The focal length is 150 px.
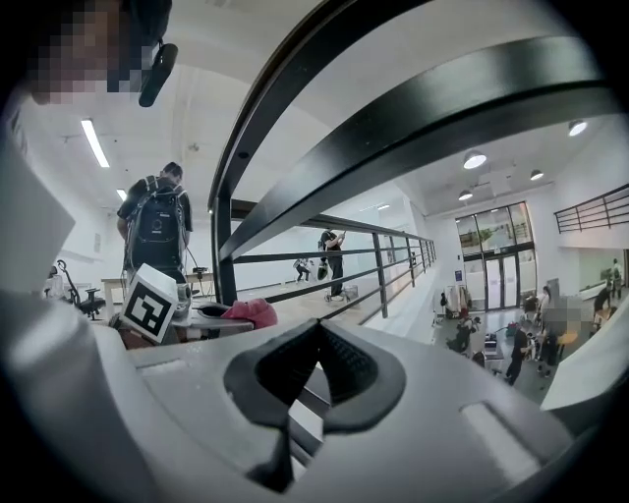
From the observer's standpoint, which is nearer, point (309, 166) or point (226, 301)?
point (309, 166)

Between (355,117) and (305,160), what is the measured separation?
7.0 cm

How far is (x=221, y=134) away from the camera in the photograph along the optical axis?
7.322 feet

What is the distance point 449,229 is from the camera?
5022 mm

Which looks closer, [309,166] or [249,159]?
[309,166]

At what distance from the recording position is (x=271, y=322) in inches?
9.77

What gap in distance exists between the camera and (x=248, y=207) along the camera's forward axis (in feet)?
1.78

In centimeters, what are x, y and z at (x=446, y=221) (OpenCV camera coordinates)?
(533.2, -109.0, 508.7)

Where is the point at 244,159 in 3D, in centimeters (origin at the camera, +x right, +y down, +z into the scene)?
(-14.7, -17.2, 24.9)

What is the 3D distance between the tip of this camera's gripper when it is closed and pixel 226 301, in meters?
0.32

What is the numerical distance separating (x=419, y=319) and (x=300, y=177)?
164.9 cm

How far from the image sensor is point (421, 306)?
1.31m

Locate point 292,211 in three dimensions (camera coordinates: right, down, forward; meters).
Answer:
(-0.023, -0.031, 0.126)

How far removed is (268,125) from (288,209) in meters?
0.18

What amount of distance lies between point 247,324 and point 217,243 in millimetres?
233

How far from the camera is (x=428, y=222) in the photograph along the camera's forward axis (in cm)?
559.7

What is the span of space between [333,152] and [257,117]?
0.16m

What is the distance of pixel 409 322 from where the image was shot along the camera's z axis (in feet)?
3.42

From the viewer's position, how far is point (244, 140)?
0.676 ft

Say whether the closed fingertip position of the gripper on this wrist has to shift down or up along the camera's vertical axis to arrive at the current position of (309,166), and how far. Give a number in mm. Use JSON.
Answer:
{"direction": "up", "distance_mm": 126}

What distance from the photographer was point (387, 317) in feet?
4.06

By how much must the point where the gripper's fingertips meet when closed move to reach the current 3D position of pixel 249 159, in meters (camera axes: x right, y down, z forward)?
(-0.132, -0.226, 0.146)

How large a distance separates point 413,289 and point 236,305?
239.7 centimetres
